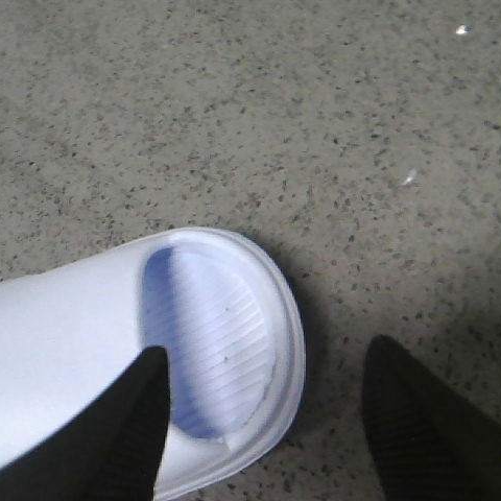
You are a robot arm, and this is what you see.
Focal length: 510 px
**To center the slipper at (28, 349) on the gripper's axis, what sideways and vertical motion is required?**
3.2 inches left, then 1.0 inches down

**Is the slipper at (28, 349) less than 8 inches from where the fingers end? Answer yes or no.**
Yes

